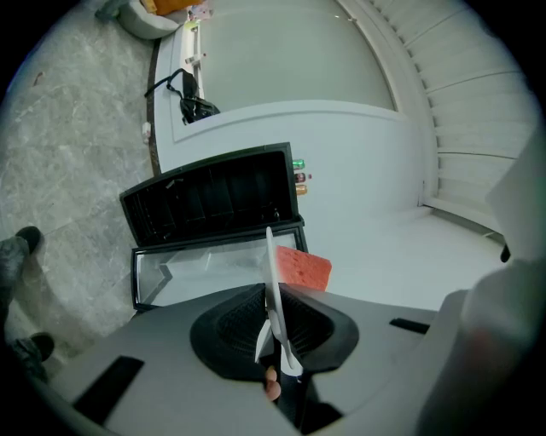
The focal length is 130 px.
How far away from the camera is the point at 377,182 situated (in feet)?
2.977

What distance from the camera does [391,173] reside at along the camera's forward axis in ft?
2.951

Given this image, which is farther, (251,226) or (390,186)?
(390,186)

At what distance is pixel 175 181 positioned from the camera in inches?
22.60

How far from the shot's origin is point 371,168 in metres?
0.876

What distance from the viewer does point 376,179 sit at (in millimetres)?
900

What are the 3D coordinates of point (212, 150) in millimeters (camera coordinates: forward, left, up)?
(811, 446, 492)

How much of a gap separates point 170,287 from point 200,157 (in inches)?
38.78

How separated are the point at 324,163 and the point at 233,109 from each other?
0.805 metres

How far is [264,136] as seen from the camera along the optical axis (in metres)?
0.803

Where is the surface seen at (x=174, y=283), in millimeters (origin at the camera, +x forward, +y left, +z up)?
(748, 732, -484)

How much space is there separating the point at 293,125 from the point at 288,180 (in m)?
0.550

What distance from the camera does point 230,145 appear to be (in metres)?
0.808

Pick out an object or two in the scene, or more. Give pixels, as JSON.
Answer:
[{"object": "glass door", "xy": [214, 268]}, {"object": "black fridge", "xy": [214, 200]}, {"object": "white plate", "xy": [271, 273]}]

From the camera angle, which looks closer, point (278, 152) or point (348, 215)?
point (278, 152)

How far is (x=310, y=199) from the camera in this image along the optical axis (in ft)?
2.904

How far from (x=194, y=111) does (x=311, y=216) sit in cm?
120.0
